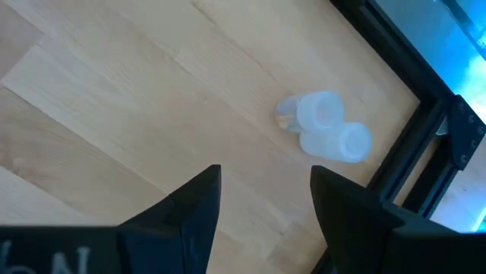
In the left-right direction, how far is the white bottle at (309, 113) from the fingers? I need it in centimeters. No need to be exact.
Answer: 4 cm right
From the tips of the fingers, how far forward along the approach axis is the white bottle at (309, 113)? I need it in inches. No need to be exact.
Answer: 3 in
